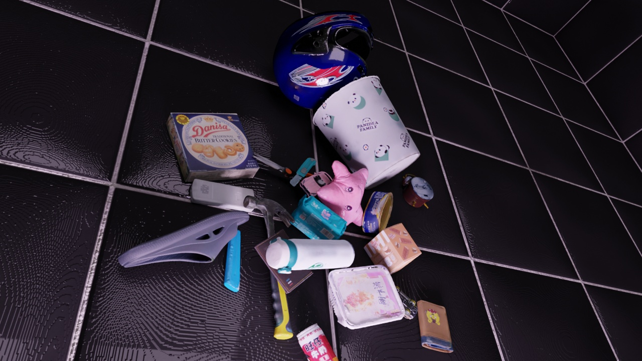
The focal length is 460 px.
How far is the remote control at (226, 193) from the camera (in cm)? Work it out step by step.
Edges: (191, 183), (254, 195)
True size across the line of sight ≈ 14.8 cm
Apparent size = √((254 − 191)² + (195 − 183)²) = 64 px
Depth = focal length × true size / apparent size = 460 × 14.8 / 64 = 106.4 cm
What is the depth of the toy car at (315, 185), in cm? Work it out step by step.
Edges: (304, 191), (326, 172)
True size across the line of sight ≈ 7.6 cm
Apparent size = √((326 − 304)² + (191 − 172)²) = 29 px
Depth = focal length × true size / apparent size = 460 × 7.6 / 29 = 120.6 cm
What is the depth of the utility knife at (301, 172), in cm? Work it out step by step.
Edges: (313, 158), (291, 185)
True size across the line of sight ≈ 9.1 cm
Apparent size = √((313 − 291)² + (185 − 158)²) = 35 px
Depth = focal length × true size / apparent size = 460 × 9.1 / 35 = 119.6 cm
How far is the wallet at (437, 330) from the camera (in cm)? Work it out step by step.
Edges: (430, 302), (437, 351)
True size across the line of sight ≈ 12.2 cm
Apparent size = √((437 − 430)² + (351 − 302)²) = 49 px
Depth = focal length × true size / apparent size = 460 × 12.2 / 49 = 114.5 cm
